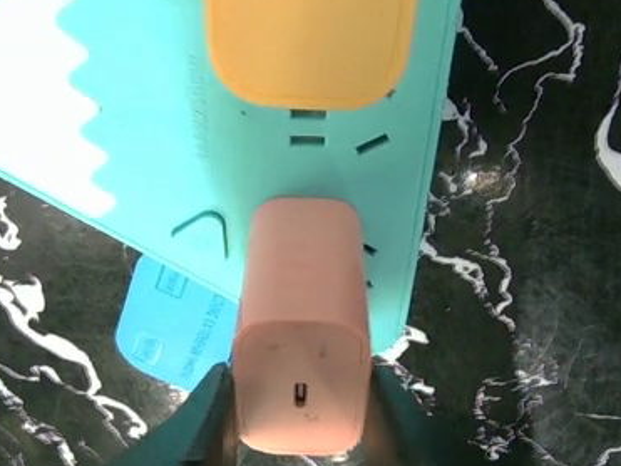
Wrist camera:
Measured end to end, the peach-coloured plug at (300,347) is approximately 5.5 cm.
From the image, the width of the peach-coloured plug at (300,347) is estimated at 2.4 cm.
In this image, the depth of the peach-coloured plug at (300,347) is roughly 12.5 cm.
